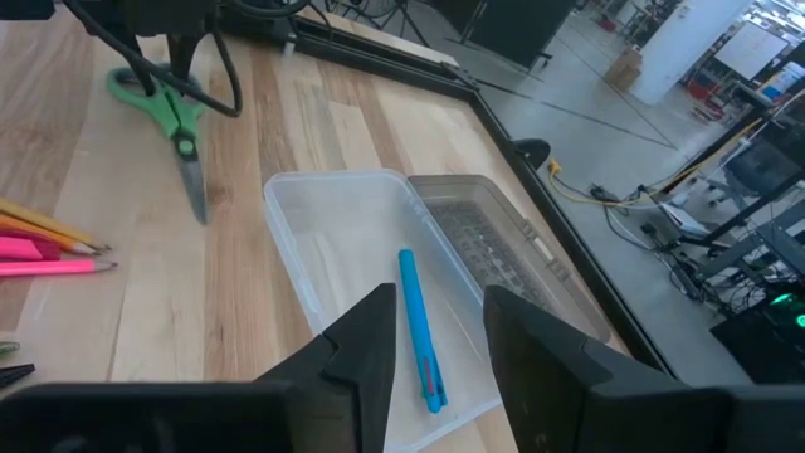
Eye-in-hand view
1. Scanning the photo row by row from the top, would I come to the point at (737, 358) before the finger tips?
no
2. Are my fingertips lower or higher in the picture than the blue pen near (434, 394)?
higher
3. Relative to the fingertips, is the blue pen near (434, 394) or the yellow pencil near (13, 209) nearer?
the blue pen
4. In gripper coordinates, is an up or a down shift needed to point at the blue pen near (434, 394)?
down
